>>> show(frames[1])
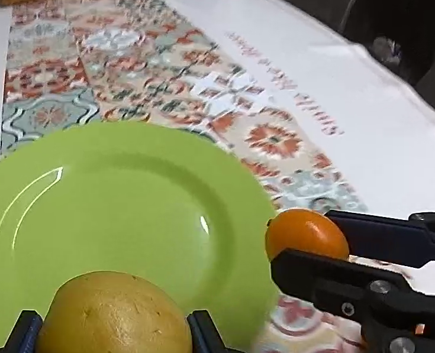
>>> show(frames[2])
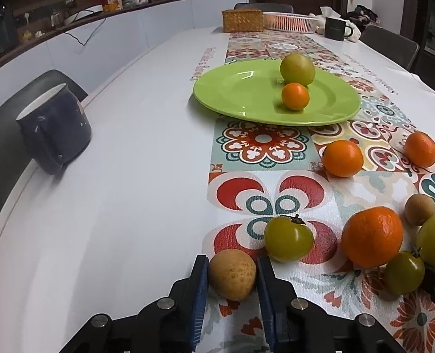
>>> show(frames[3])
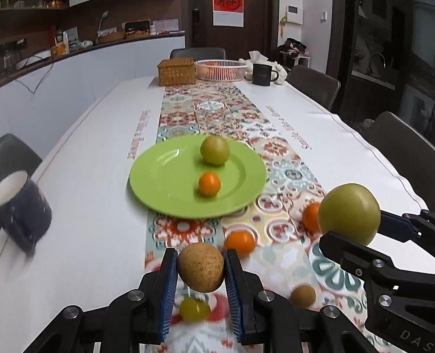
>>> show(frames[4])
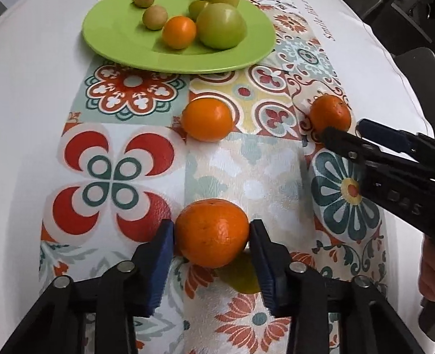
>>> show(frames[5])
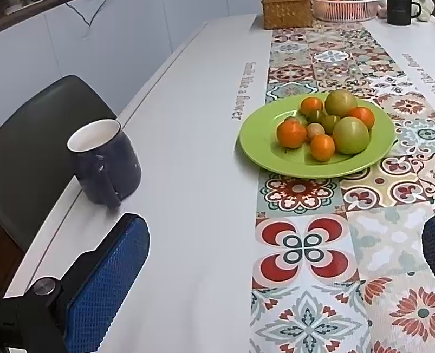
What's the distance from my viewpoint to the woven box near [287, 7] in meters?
0.917
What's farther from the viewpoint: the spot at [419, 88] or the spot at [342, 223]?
spot at [419, 88]
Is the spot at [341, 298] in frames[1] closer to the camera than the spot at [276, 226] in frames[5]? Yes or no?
Yes.
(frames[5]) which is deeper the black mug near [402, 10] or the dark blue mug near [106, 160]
black mug
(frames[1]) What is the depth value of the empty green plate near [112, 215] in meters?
0.240
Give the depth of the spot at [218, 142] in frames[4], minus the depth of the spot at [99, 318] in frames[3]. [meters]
0.107
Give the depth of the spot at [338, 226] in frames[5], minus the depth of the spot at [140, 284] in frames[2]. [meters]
0.204
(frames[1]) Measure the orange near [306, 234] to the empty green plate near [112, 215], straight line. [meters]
0.146
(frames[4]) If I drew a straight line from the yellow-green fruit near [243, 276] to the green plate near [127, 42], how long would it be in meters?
0.217
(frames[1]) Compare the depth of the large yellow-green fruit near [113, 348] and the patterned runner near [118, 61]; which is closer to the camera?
large yellow-green fruit
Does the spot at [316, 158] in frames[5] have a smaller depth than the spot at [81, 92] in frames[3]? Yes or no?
Yes.
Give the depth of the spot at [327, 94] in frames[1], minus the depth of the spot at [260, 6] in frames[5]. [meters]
-1.436
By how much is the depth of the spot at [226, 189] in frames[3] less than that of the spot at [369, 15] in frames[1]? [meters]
1.632
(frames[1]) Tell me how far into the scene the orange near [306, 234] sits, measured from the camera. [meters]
0.141
